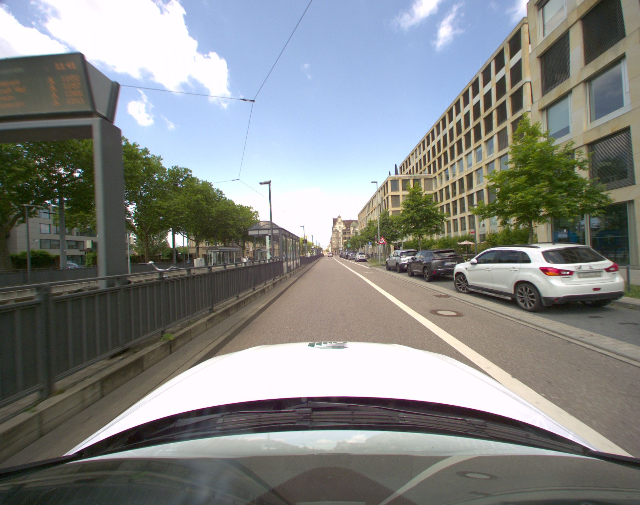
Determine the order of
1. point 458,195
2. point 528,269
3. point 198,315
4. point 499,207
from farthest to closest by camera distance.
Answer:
point 458,195 > point 499,207 > point 528,269 > point 198,315

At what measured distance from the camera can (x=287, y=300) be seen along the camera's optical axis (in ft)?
25.4

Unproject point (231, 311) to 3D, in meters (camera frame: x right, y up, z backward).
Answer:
(-2.15, -1.39, -5.56)

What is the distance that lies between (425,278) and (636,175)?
11645 millimetres

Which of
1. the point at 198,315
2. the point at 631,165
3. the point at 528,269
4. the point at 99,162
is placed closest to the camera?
the point at 99,162

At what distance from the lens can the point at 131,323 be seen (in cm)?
296

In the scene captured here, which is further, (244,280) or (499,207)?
(499,207)

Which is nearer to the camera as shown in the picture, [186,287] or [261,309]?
[186,287]

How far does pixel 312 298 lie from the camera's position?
802cm

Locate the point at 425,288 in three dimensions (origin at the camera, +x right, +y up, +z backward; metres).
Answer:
(4.24, -1.55, -10.07)

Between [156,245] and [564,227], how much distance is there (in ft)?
271

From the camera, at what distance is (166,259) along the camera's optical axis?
52.9m

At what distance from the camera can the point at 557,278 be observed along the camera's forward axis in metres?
5.28

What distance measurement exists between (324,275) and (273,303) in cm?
910

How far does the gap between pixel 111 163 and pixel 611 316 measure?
29.8 feet

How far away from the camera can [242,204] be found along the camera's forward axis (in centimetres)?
6351

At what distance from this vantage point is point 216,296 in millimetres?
5202

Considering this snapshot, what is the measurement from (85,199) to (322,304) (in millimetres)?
29441

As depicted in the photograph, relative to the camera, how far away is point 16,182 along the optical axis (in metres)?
16.5

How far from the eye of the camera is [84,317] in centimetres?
237

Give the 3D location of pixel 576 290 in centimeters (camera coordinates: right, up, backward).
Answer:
(543, -83, -515)

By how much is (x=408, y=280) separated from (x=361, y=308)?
731 cm

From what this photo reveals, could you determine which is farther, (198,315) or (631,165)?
(631,165)
